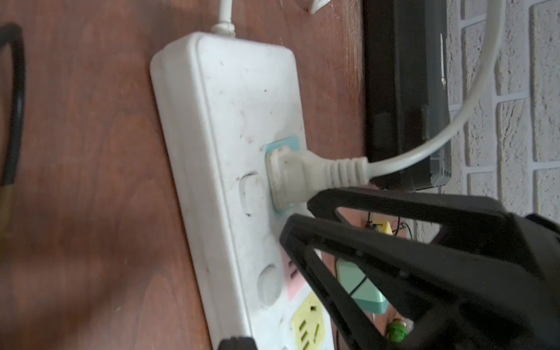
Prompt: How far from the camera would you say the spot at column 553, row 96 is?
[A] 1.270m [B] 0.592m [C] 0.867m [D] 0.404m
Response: B

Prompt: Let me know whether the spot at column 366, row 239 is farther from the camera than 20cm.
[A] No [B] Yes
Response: A

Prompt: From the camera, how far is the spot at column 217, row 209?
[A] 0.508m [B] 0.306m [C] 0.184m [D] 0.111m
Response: D

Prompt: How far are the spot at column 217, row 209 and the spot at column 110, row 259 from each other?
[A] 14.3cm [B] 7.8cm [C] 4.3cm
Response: C

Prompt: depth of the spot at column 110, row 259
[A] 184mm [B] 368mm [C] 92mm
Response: C

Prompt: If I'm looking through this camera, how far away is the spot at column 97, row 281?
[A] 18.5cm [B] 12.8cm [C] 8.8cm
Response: C

